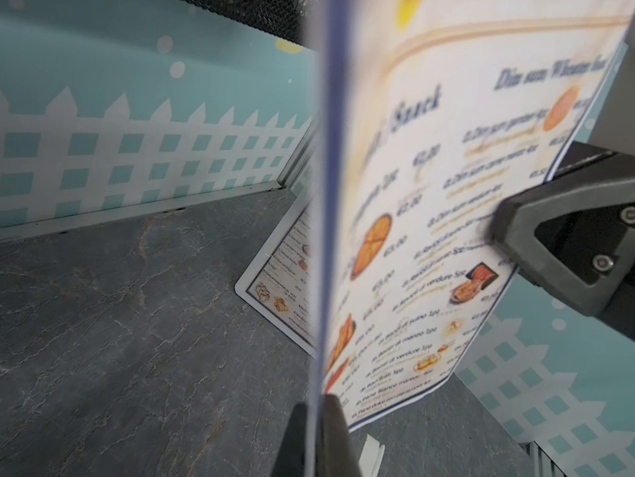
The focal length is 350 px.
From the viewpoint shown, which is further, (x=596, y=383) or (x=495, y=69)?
(x=596, y=383)

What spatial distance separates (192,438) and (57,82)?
1.167 feet

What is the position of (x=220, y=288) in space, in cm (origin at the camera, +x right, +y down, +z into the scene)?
(-13.8, 6.5, 50.1)

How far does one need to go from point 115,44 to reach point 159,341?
11.88 inches

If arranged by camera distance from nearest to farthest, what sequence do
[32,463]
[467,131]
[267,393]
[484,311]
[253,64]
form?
[467,131], [484,311], [32,463], [267,393], [253,64]

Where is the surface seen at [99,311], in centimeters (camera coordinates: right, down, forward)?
(-23.7, 7.4, 37.8)

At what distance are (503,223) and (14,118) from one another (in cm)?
42.4

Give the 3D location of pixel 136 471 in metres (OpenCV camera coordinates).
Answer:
(-0.159, 0.190, 0.310)

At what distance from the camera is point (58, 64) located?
324 millimetres

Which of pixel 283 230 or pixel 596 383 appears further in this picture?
pixel 596 383

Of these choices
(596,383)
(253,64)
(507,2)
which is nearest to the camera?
(507,2)

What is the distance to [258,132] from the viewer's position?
65.1 centimetres

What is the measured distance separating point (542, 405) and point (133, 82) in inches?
33.38

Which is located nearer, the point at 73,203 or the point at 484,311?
the point at 484,311

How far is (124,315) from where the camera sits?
39.3 centimetres

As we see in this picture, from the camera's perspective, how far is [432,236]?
4.37 inches

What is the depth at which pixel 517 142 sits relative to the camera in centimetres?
11.1

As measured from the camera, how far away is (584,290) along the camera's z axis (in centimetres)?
15.7

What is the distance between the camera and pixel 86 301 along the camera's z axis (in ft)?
1.234

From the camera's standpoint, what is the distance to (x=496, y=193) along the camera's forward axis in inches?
4.87

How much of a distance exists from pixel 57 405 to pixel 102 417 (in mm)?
38

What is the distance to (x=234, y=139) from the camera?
61.1cm

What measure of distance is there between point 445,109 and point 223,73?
47.9 centimetres
